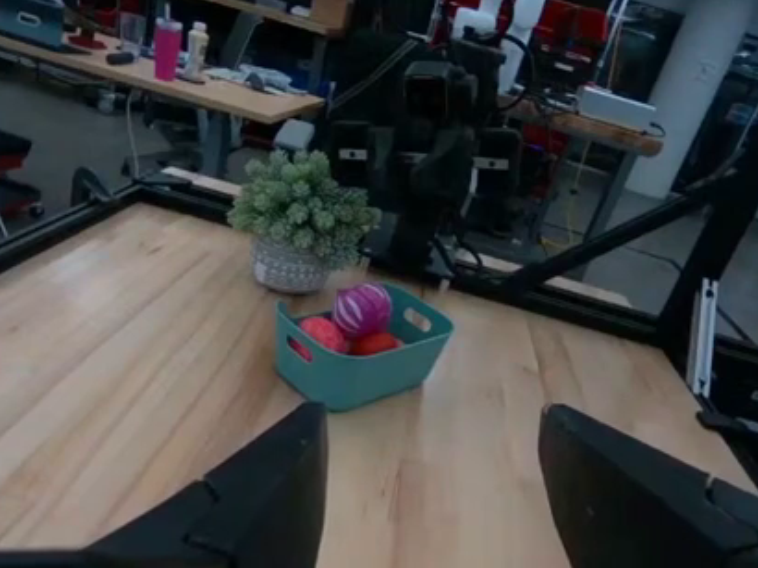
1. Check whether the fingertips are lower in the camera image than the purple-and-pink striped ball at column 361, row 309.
yes
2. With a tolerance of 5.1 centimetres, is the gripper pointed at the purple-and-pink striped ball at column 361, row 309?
no
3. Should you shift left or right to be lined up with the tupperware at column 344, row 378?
left
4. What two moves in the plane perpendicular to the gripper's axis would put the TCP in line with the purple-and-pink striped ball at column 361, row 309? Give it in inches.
left: 1.1 inches; down: 4.1 inches
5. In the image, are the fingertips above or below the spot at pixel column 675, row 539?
above
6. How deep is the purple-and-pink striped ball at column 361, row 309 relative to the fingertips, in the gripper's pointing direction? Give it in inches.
15.6 inches
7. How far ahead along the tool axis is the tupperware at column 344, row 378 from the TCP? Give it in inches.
13.4 inches
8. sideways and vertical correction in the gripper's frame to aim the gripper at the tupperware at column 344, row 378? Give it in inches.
left: 1.5 inches; down: 5.6 inches
